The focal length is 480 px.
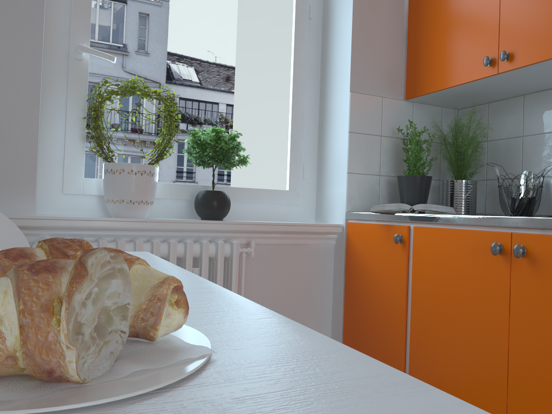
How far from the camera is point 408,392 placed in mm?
216

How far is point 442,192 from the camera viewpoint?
2.42m

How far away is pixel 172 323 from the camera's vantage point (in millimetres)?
262

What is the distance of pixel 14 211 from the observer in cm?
170

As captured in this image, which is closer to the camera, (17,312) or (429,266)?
(17,312)

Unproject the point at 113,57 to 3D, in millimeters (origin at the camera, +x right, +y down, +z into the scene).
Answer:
(-605, -586, 1949)

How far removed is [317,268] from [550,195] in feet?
3.37

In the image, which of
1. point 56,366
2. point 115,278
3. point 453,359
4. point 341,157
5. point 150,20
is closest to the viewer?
point 56,366

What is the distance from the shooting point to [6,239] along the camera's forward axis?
3.53 feet

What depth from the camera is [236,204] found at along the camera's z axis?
7.36ft

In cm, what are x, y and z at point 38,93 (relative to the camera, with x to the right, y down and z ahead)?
(-81, -39, 173)

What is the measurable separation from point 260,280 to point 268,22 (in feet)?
4.02

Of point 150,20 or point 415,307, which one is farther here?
point 150,20

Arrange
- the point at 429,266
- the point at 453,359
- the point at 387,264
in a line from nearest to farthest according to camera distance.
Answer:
the point at 453,359 → the point at 429,266 → the point at 387,264

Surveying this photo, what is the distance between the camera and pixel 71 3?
1.95 meters

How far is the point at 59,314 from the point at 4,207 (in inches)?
67.1

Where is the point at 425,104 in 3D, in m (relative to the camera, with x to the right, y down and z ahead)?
(0.81, -0.48, 2.37)

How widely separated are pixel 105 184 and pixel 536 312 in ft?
4.92

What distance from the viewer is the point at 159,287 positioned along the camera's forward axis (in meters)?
0.27

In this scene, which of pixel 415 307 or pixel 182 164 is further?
pixel 182 164

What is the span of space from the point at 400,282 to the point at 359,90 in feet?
2.99

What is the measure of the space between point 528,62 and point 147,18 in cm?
152

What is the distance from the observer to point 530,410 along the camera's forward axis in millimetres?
1326
